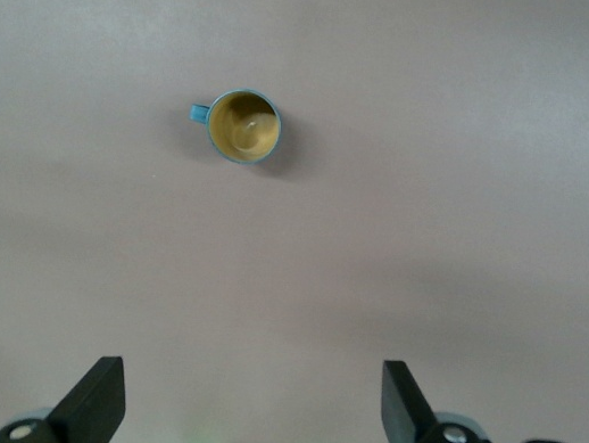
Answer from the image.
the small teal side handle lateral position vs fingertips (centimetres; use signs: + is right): -8.5
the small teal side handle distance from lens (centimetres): 49.9
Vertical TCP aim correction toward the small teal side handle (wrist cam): up
